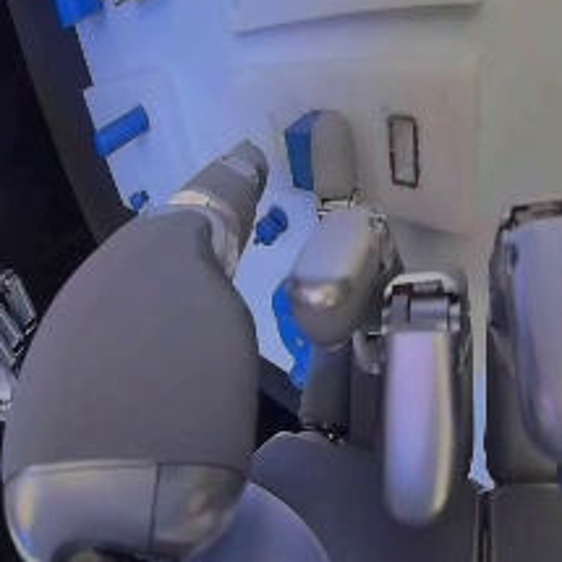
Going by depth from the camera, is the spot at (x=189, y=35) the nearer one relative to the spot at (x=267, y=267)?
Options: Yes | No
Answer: Yes
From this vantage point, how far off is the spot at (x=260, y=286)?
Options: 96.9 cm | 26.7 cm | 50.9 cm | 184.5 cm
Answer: 26.7 cm
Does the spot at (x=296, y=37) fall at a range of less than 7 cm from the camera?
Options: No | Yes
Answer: No
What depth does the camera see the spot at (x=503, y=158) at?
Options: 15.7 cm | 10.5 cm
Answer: 10.5 cm
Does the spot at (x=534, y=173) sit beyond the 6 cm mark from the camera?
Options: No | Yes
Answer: Yes
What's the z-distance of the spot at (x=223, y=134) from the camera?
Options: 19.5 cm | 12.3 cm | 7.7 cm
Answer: 19.5 cm
